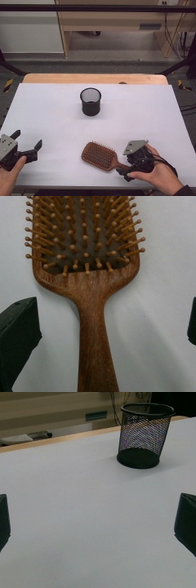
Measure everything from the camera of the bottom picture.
1. Estimate the cup at pixel x=145, y=434's real width, not how big it looks in the image. [meters] Just the number.
0.077
2. What is the true length of the cup at pixel x=145, y=434, not its size in pixels? [meters] Just the number.
0.126
3. What is the depth value of the cup at pixel x=145, y=434? [meters] Just the number.
0.296
